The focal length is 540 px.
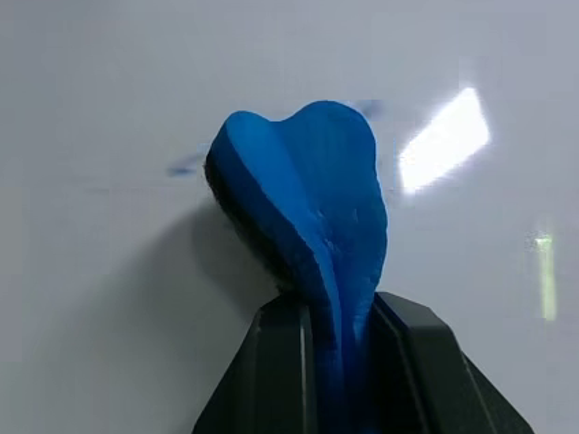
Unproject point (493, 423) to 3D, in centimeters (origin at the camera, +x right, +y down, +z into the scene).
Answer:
(2.5, 2.5, 6.5)

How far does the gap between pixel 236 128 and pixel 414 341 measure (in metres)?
0.057

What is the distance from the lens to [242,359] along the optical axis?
0.071 m

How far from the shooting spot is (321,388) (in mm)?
85

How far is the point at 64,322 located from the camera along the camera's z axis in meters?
0.122

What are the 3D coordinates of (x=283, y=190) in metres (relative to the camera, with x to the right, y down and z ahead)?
(-0.001, -0.005, 0.101)

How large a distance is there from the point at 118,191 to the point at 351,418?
0.083m

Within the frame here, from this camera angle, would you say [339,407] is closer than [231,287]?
Yes

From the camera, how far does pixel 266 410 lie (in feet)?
0.208

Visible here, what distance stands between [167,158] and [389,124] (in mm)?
61

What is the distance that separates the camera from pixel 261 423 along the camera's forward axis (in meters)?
0.062

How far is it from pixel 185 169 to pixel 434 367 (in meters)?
0.088

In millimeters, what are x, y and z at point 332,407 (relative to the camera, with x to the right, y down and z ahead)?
(7, 30, 84)

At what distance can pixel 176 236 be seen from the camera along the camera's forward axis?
0.131 m

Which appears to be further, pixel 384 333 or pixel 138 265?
pixel 138 265

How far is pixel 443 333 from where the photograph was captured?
76 mm

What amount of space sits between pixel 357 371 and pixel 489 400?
0.077ft

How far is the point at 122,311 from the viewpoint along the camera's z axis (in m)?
0.123

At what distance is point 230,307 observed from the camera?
125 millimetres

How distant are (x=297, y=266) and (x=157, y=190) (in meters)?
0.057
